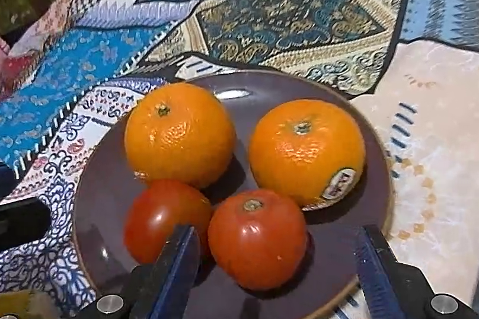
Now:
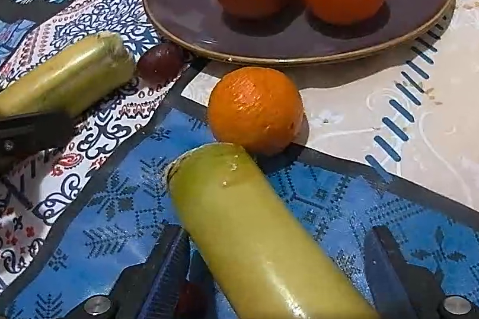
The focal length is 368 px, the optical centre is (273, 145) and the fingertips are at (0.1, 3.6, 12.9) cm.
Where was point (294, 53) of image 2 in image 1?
out of view
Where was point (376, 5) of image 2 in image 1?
[292, 269]
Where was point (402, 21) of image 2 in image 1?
[324, 277]
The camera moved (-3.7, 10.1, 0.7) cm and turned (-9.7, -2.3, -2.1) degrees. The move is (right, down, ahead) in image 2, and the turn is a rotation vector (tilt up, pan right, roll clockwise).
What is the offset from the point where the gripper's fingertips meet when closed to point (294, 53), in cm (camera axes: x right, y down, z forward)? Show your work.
Same point in image 1: out of view, so can't triangulate
Depth by eye ≈ 16.5 cm
Right of the camera = (x - centre x) × depth / focal length = (294 - 273) × 16.5 / 368 = 0.9 cm
Down from the camera = (y - centre y) × depth / focal length = (53 - 145) × 16.5 / 368 = -4.1 cm
Offset = (right, down, depth) - fingertips = (0.9, -4.1, 16.5) - (0.1, 3.6, 12.9) = (0.8, -7.7, 3.6) cm
If I closed now, would that point be between the fingertips? no
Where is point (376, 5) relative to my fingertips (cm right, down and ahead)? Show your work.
Same point in image 1: (292, 269)
Lens distortion: too large to triangulate
Depth by eye ≈ 16.6 cm
Right of the camera ≈ 5.0 cm
Down from the camera ≈ -6.9 cm
Offset = (right, down, depth) - fingertips = (5.0, -6.9, 16.6) - (0.1, 3.6, 12.9) = (4.9, -10.5, 3.7) cm
If I closed now, would that point be between the fingertips? no
